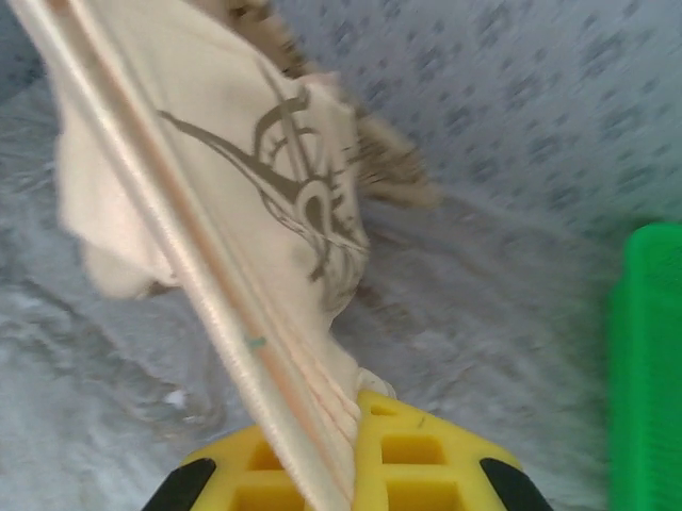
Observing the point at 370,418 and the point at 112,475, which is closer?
the point at 370,418

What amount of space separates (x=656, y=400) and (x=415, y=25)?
0.508 m

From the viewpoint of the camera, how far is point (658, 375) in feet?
1.564

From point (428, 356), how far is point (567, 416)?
0.160m

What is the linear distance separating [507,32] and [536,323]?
0.337m

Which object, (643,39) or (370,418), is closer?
(370,418)

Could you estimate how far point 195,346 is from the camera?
46.6 cm

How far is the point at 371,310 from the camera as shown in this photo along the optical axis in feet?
1.657

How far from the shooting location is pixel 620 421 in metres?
0.392

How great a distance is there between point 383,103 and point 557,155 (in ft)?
0.795

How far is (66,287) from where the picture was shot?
49.5 cm

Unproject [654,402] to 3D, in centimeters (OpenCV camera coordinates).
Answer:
(34.8, 16.4, 45.8)

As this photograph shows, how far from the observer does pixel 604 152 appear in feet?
1.664

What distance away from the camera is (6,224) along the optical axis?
53.8cm

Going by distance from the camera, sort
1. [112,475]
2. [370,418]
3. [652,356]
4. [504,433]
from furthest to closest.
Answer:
1. [652,356]
2. [504,433]
3. [112,475]
4. [370,418]

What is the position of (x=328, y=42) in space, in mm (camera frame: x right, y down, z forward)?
(-18, -281, 543)

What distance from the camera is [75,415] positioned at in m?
0.419
